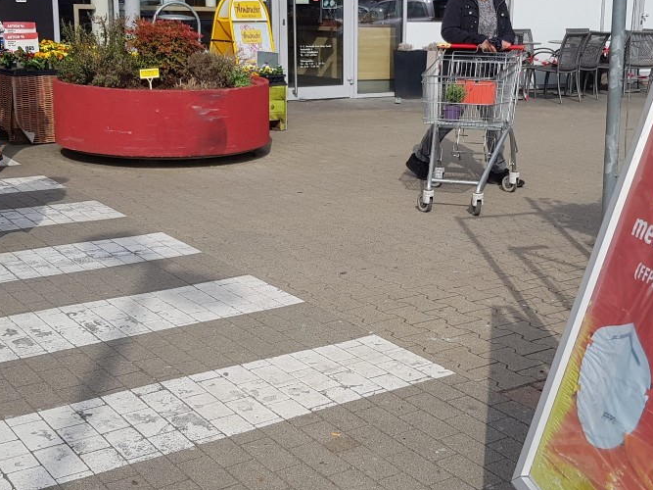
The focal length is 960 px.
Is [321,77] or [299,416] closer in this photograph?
[299,416]

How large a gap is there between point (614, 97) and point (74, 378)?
2804 millimetres

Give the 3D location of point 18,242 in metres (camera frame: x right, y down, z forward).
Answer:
(-2.11, -0.02, 6.74)

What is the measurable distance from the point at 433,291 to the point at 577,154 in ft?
18.3

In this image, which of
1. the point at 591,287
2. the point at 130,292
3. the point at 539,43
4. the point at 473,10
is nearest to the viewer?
the point at 591,287

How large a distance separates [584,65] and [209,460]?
13.5 meters

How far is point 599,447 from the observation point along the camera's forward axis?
246cm

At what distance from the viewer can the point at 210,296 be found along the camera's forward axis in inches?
221

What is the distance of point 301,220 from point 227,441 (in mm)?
3658

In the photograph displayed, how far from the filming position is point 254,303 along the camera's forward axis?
550 cm

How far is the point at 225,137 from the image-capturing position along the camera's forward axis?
9.16m

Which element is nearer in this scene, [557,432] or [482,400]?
[557,432]

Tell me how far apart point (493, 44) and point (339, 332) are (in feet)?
12.0

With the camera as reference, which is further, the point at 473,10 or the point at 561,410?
the point at 473,10

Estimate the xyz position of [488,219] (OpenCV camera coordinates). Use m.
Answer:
(1.28, -0.21, 7.58)

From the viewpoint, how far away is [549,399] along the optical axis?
268 cm

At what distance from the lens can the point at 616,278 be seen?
8.45 feet

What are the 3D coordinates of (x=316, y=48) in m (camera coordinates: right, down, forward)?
(-0.15, -2.97, 14.51)

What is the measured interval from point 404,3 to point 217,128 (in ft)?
23.5

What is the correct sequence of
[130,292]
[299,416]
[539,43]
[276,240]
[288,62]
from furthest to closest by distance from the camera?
[539,43] > [288,62] > [276,240] > [130,292] > [299,416]

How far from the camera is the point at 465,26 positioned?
320 inches

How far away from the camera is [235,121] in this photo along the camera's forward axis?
9172 millimetres

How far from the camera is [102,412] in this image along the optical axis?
414cm
